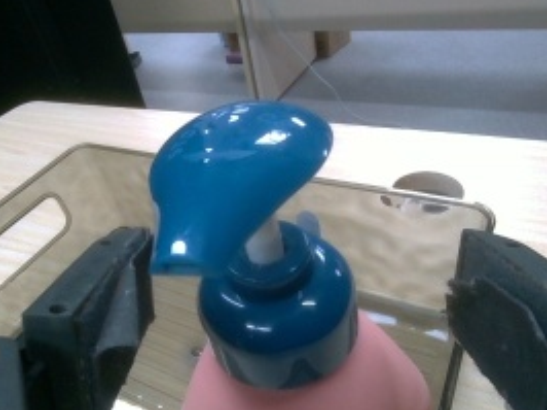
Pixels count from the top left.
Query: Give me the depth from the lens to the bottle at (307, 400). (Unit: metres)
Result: 0.105 metres
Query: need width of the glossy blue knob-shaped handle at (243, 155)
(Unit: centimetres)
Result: 1.8 centimetres
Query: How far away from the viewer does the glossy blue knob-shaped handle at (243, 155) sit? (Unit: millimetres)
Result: 61 millimetres
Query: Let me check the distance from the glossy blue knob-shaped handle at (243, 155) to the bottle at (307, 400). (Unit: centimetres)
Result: 6.9 centimetres
